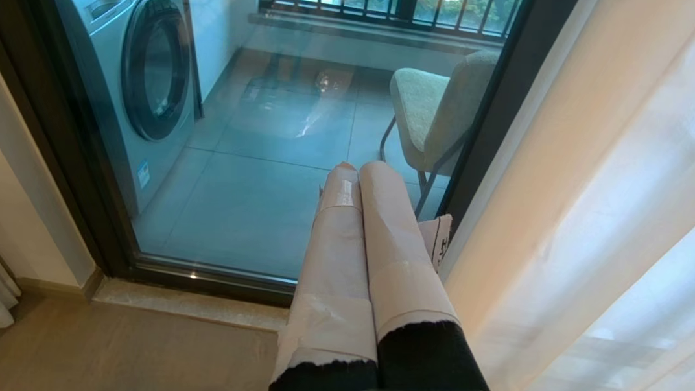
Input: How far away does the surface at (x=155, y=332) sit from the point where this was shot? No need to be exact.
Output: 49 in
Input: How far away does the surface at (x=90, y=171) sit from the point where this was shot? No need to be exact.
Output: 40 in
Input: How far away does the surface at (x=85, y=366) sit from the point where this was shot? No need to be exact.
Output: 46 in
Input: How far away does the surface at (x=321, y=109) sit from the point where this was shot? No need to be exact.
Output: 34 in
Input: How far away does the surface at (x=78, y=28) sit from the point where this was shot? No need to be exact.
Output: 31 in
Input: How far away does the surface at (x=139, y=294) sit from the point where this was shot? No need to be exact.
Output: 52 in
